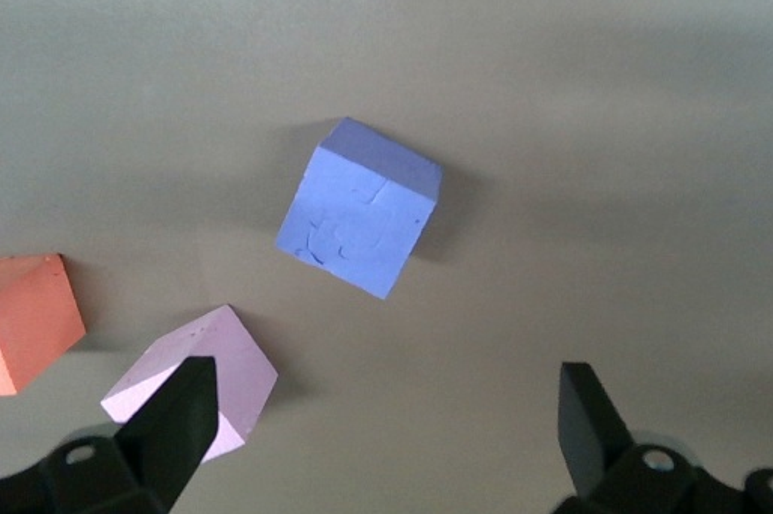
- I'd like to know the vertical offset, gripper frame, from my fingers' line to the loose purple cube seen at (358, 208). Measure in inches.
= 1.4 up
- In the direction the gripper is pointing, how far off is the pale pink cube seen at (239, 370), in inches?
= 7.0
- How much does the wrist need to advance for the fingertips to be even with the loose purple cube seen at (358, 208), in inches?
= 4.6
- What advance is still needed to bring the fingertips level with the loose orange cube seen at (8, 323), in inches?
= 6.1
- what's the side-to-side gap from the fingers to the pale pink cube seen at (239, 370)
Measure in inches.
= 4.0 left
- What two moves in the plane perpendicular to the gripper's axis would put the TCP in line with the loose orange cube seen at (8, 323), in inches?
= 8.8 left / 1.4 down
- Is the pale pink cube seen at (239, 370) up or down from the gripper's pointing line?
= down
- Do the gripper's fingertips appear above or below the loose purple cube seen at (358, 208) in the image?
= below
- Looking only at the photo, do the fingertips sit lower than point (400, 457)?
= no
